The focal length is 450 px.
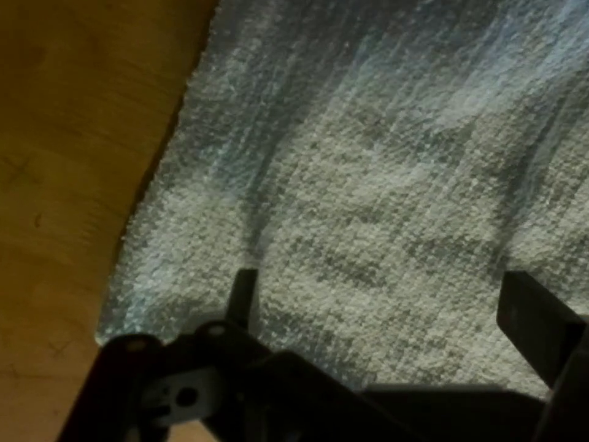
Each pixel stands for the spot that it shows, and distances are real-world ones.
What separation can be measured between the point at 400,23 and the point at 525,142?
62 mm

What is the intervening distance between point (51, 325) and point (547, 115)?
209 mm

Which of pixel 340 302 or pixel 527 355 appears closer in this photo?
pixel 527 355

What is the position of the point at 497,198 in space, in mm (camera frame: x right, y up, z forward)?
(75, 8, 167)

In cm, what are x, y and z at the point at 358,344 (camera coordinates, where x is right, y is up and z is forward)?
(2.5, -4.9, 17.7)

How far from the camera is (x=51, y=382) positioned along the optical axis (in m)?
0.19

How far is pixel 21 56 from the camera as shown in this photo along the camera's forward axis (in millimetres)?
168

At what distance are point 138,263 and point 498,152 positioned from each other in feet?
0.46

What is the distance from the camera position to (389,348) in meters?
0.18

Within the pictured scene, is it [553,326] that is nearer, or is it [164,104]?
[553,326]

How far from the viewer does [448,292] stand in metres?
0.17

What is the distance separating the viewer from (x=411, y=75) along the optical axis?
155 mm

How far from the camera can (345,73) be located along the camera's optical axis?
0.15 m

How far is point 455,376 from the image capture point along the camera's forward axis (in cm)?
17.9

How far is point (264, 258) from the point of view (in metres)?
0.17

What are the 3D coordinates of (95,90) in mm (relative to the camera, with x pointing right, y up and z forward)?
(-75, 49, 171)

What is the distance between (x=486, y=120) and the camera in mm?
160

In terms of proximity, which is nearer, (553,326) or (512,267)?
(553,326)

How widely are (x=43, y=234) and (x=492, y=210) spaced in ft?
0.57

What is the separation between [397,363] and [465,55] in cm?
11.7

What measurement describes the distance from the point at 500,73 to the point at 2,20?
0.18 m
